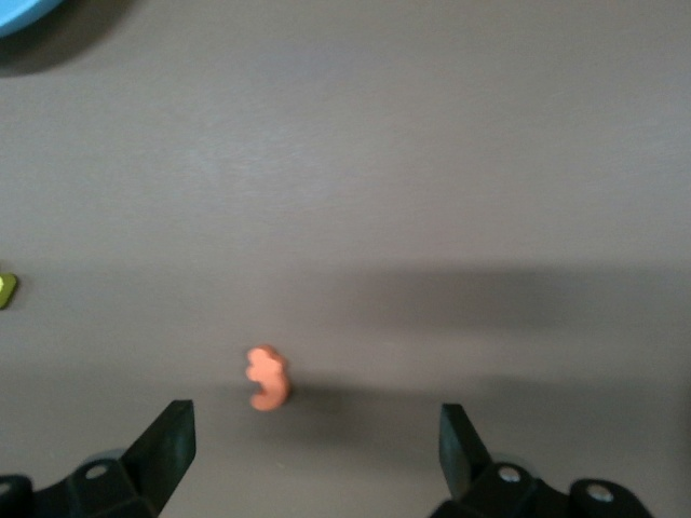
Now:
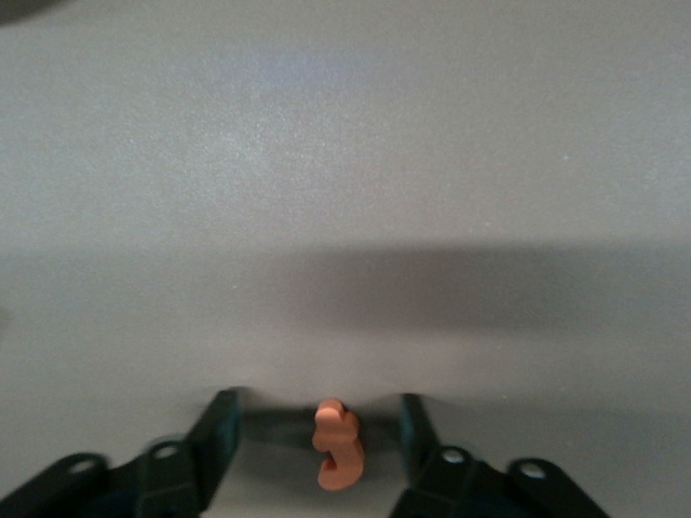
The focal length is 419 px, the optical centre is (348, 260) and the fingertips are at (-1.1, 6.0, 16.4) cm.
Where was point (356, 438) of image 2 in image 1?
[281, 372]
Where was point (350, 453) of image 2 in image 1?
[275, 382]
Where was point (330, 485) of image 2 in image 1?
[260, 405]
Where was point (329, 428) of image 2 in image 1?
[259, 363]
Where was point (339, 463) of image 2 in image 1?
[267, 390]
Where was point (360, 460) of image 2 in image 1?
[283, 387]
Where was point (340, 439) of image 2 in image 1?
[267, 372]
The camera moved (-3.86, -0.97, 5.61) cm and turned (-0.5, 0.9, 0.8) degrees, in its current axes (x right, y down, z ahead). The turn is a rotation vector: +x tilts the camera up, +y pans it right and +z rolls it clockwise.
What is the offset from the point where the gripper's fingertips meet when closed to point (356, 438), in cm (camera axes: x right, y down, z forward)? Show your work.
In image 1: (281, 372)
Lens distortion: small
Without the rotation = (281, 372) rotated by (0.5, -0.9, -0.8) degrees = (276, 369)
Parallax in x = 276 - 356 = -80 px
Pixels from centre = 276 - 348 = -72 px
Depth = (focal length * move right - pixels from centre * move ahead) / parallax = (419 * (-3.86) - (-72) * 5.61) / (-80) = (-1617.34 - (-403.92)) / (-80) = -1213.42 / (-80) = 15.2 cm
Right of the camera = (x - centre x) * depth / focal length = (356 - 348) * 15.2 / 419 = 0.3 cm
Down from the camera = (y - centre y) * depth / focal length = (438 - 260) * 15.2 / 419 = 6.5 cm
From the fingertips = (right, down, depth) - fingertips = (0.3, 6.5, 15.2) - (-1.1, 6.0, 16.4) = (1.4, 0.5, -1.2) cm
Is that point where the fingertips would close? yes
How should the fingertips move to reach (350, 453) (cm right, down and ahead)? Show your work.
In image 1: (275, 382)
Lens distortion: small
Without the rotation = (275, 382) rotated by (0.5, -0.9, -0.8) degrees = (270, 379)
Parallax in x = 270 - 350 = -80 px
Pixels from centre = 270 - 348 = -78 px
Depth = (focal length * move right - pixels from centre * move ahead) / parallax = (419 * (-3.86) - (-78) * 5.61) / (-80) = (-1617.34 - (-437.58)) / (-80) = -1179.76 / (-80) = 14.7 cm
Right of the camera = (x - centre x) * depth / focal length = (350 - 348) * 14.7 / 419 = 0.1 cm
Down from the camera = (y - centre y) * depth / focal length = (453 - 260) * 14.7 / 419 = 6.8 cm
From the fingertips = (right, down, depth) - fingertips = (0.1, 6.8, 14.7) - (-1.1, 6.0, 16.4) = (1.2, 0.8, -1.7) cm
Is that point where the fingertips would close? yes
